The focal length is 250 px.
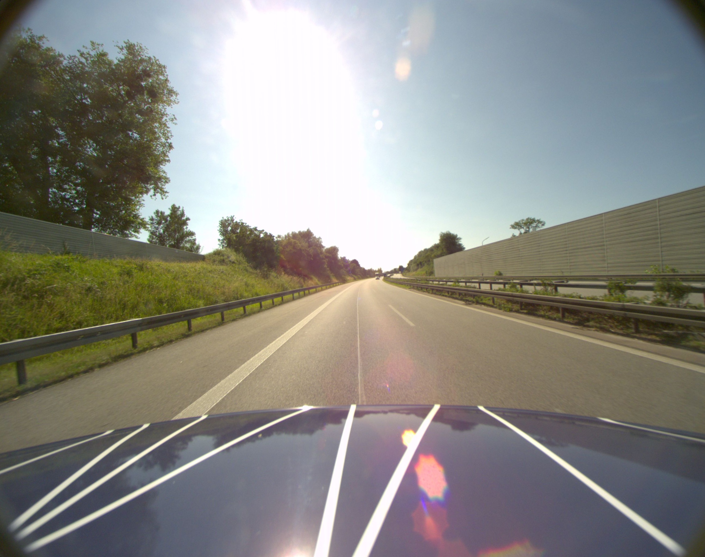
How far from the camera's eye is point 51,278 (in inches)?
332

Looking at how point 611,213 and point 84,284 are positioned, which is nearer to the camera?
point 84,284

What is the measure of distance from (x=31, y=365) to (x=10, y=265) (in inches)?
330

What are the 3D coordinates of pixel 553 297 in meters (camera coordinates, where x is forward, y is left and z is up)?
(8.87, -7.16, -0.60)

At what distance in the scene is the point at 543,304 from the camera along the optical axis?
26.3ft

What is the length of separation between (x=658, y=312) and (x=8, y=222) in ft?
69.7

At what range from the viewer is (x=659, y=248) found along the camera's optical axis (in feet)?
60.6

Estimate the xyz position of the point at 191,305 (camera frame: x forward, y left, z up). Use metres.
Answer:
(13.06, 8.56, -1.28)

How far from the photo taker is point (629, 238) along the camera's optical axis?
67.1 ft

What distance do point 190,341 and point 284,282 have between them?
22598 millimetres

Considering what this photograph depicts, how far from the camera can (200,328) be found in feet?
30.6

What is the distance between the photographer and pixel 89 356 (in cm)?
659

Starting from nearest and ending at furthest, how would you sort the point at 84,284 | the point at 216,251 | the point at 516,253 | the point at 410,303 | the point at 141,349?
the point at 141,349
the point at 84,284
the point at 410,303
the point at 216,251
the point at 516,253

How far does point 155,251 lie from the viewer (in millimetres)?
18544

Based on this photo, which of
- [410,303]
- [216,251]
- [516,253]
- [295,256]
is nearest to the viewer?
[410,303]

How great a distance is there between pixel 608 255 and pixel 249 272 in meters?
34.5

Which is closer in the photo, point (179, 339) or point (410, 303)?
point (179, 339)

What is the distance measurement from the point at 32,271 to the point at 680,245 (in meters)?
34.5

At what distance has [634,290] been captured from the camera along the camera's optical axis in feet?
21.4

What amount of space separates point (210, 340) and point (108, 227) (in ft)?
107

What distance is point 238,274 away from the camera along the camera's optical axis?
936 inches

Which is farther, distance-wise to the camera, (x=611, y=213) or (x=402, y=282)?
(x=402, y=282)

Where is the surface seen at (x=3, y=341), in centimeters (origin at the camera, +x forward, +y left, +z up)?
(611, 865, -148)
